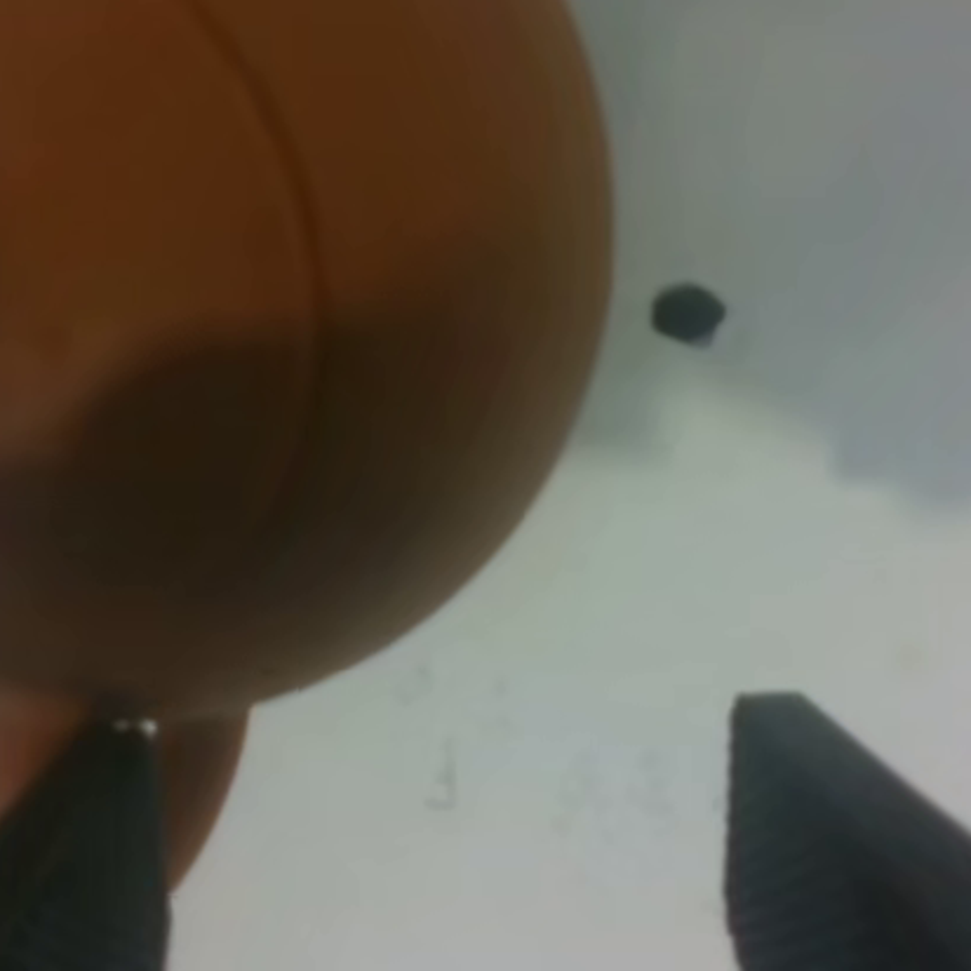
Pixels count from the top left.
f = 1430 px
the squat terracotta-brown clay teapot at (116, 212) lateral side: left
